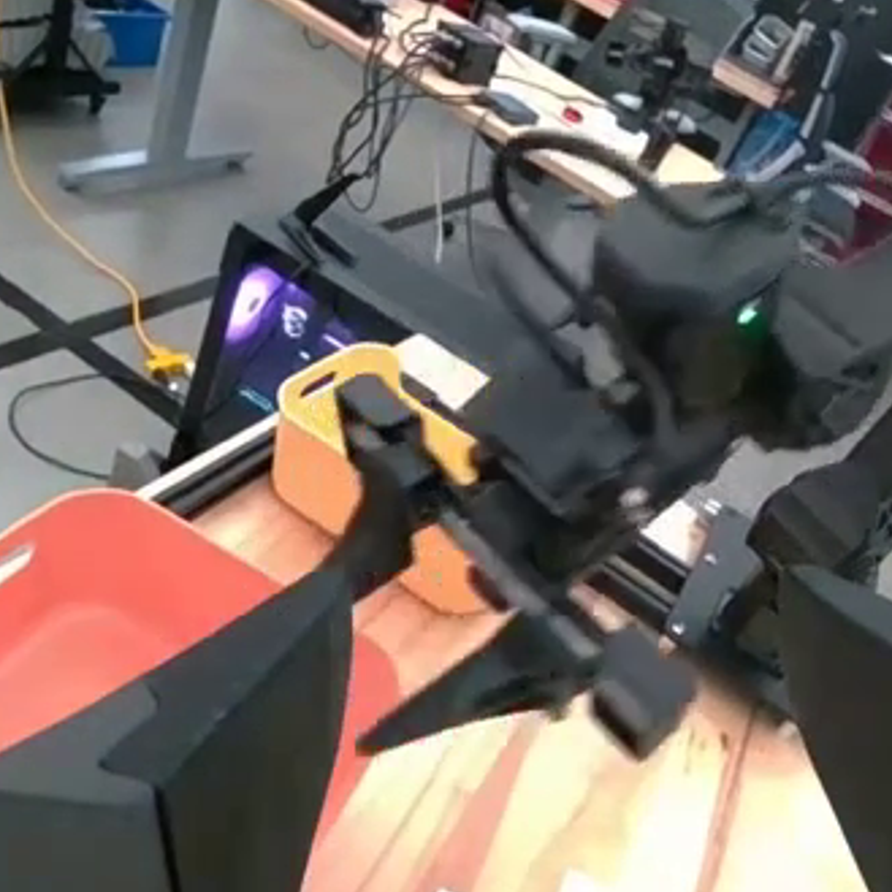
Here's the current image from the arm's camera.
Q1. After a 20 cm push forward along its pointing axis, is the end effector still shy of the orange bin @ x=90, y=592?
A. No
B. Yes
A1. B

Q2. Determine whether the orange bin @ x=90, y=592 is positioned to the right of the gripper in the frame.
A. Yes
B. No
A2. B

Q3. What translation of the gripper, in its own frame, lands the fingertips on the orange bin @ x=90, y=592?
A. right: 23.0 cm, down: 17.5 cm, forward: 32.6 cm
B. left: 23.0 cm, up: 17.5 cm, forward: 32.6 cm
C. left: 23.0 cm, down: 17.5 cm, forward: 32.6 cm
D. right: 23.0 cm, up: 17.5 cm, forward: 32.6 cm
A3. C

